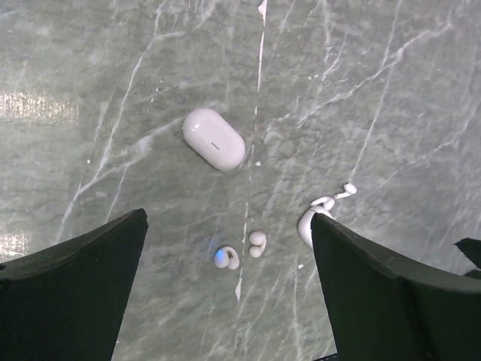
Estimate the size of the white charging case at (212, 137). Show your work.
True size ≈ 6.6 cm
Endpoints: (189, 114), (238, 164)
Apparent size = √((238 − 189)² + (164 − 114)²) = 70 px
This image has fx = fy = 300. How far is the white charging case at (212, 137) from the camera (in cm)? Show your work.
Distance = focal length × true size / apparent size = 300 × 6.6 / 70 = 28.3 cm
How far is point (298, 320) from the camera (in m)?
0.372
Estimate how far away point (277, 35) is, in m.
0.317
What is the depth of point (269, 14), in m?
0.310
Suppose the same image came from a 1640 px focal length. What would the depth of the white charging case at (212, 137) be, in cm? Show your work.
Distance = focal length × true size / apparent size = 1640 × 6.6 / 70 = 154.6 cm
